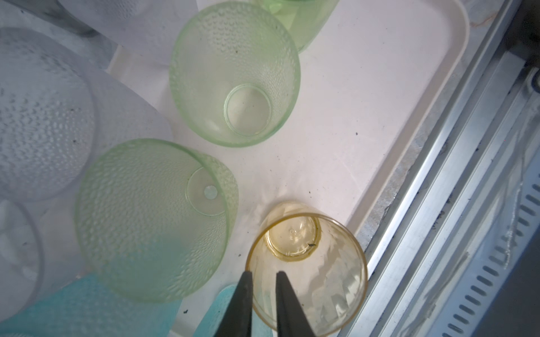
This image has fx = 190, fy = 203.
Input: my fingertips and the tray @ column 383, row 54, less than 5 inches apart?
Output: No
